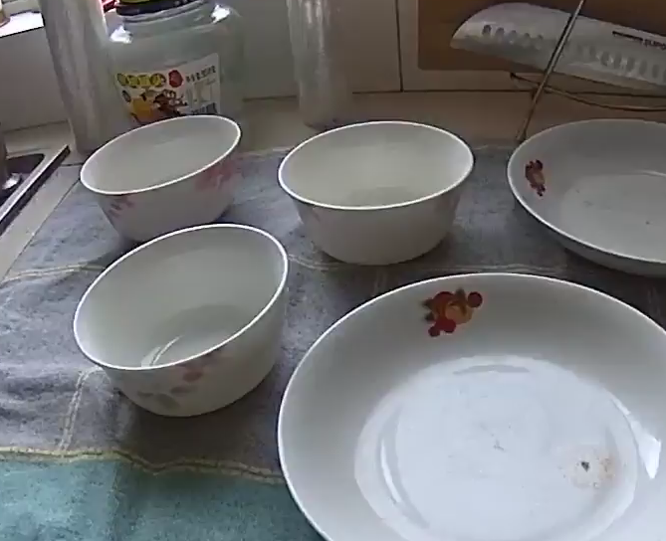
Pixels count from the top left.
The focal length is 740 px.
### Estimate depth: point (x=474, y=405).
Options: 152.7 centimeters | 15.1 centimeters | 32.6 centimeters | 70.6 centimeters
32.6 centimeters

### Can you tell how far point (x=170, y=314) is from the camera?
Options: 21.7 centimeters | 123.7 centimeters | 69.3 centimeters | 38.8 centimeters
38.8 centimeters

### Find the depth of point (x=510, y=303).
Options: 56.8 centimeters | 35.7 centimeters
35.7 centimeters

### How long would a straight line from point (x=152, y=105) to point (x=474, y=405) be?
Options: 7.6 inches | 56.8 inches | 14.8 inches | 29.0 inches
14.8 inches

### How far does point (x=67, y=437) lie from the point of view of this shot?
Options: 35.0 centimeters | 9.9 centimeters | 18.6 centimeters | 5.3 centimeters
35.0 centimeters

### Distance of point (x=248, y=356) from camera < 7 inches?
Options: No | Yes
No

